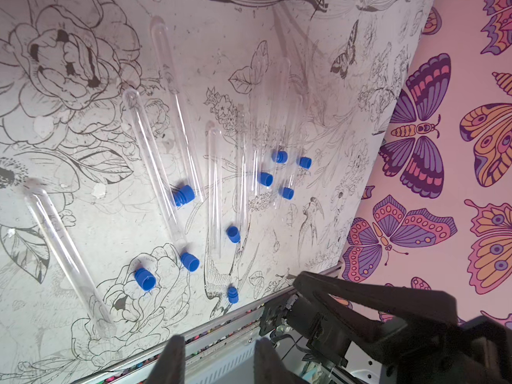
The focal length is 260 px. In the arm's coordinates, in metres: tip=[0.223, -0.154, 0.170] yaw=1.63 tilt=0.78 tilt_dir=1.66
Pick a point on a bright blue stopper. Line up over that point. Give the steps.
Bright blue stopper: pixel (145, 278)
Spot straight below the gripper: (73, 205)
Error right in the image ≈ 0.040 m
Error up in the image ≈ -0.082 m
Image right, in the arm's axes = (cos(yaw), sin(yaw)) = (cos(1.63), sin(1.63)) = (-0.059, 0.998)
Image up, in the arm's axes = (-sin(yaw), cos(yaw)) = (-0.998, -0.059)
Move = error right * image right + error up * image up = 0.040 * (-0.059, 0.998) + (-0.082) * (-0.998, -0.059) = (0.079, 0.045) m
Goal = tip + move = (0.223, -0.154) + (0.079, 0.045) = (0.302, -0.109) m
Length of the move = sqrt(0.079^2 + 0.045^2) = 0.091 m
Already lined up (within 0.02 m)? 0.091 >= 0.02, so no
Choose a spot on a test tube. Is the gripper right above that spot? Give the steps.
Test tube: pixel (158, 30)
Spot straight below the gripper: (73, 205)
Error right in the image ≈ 0.087 m
Error up in the image ≈ 0.113 m
Image right, in the arm's axes = (cos(yaw), sin(yaw)) = (cos(1.63), sin(1.63)) = (-0.059, 0.998)
Image up, in the arm's axes = (-sin(yaw), cos(yaw)) = (-0.998, -0.059)
Move = error right * image right + error up * image up = 0.087 * (-0.059, 0.998) + 0.113 * (-0.998, -0.059) = (-0.118, 0.080) m
Goal = tip + move = (0.223, -0.154) + (-0.118, 0.080) = (0.105, -0.074) m
Length of the move = sqrt((-0.118)^2 + 0.080^2) = 0.143 m
Lined up (within 0.02 m)? 0.143 >= 0.02, so no
